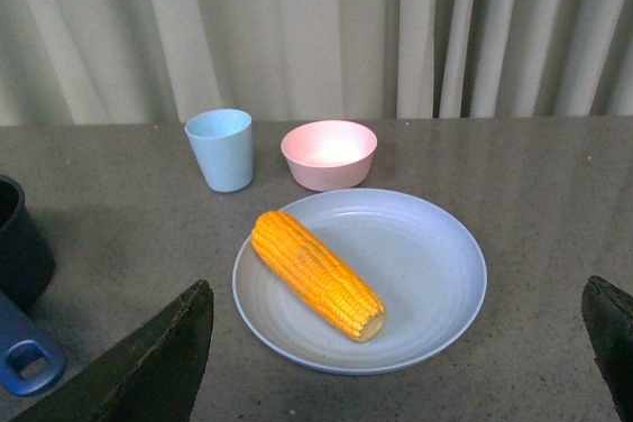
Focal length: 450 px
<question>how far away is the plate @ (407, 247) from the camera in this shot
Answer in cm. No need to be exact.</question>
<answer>46</answer>
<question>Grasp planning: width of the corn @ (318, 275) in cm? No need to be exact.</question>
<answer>4</answer>
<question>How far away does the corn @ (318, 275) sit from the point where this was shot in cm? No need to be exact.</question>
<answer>37</answer>
